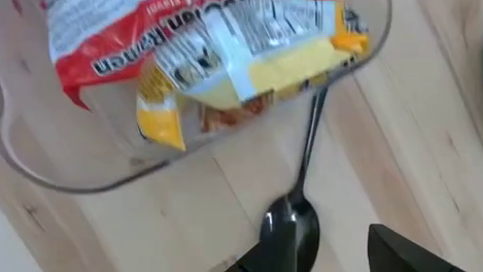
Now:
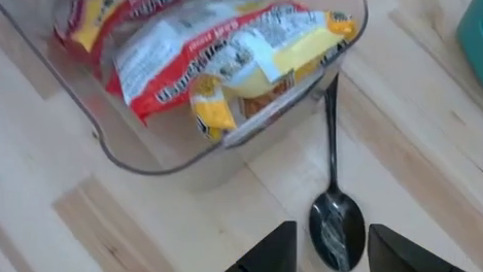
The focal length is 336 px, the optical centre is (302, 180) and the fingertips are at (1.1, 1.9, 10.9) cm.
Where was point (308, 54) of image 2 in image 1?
[297, 73]
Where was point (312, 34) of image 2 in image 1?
[309, 48]
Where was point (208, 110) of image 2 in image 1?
[151, 121]
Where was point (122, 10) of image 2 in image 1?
out of view
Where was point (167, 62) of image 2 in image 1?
[115, 19]
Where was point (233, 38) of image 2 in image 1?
[207, 15]
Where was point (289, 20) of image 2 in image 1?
[286, 14]
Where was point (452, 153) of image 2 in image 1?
[433, 178]
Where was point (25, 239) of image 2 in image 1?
out of view
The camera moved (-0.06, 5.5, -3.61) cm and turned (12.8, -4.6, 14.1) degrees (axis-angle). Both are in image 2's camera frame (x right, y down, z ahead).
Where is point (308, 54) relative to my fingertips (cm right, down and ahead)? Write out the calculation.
Match in image 1: (297, 73)
Lens distortion: small
With the camera's turn undone = (297, 73) rotated by (-12.8, 4.6, -14.1) degrees = (308, 152)
Shift in y = 152 - 54 = 98 px
Pixels from centre = 152 - 180 = -28 px
Depth = (focal length * move down - pixels from centre * move ahead) / shift = (336 * 5.5 - (-28) * (-3.61)) / 98 = (1848 - 101.08) / 98 = 1746.92 / 98 = 17.8 cm
Right of the camera = (x - centre x) * depth / focal length = (308 - 302) * 17.8 / 336 = 0.3 cm
Down from the camera = (y - centre y) * depth / focal length = (54 - 180) * 17.8 / 336 = -6.7 cm
From the fingertips = (right, down, depth) - fingertips = (0.3, -6.7, 17.8) - (1.1, 1.9, 10.9) = (-0.8, -8.6, 6.9) cm
Would closing now pinch that exact spot? no
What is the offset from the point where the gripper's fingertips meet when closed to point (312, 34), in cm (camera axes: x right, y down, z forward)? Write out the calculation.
Match in image 1: (309, 48)
Lens distortion: small
With the camera's turn undone = (309, 48) rotated by (-12.8, 4.6, -14.1) degrees = (313, 127)
Shift in y = 127 - 34 = 93 px
Pixels from centre = 127 - 180 = -53 px
Depth = (focal length * move down - pixels from centre * move ahead) / shift = (336 * 5.5 - (-53) * (-3.61)) / 93 = (1848 - 191.33) / 93 = 1656.67 / 93 = 17.8 cm
Right of the camera = (x - centre x) * depth / focal length = (312 - 302) * 17.8 / 336 = 0.5 cm
Down from the camera = (y - centre y) * depth / focal length = (34 - 180) * 17.8 / 336 = -7.7 cm
From the fingertips = (right, down, depth) - fingertips = (0.5, -7.7, 17.8) - (1.1, 1.9, 10.9) = (-0.6, -9.6, 6.9) cm
Would closing now pinch that exact spot? no
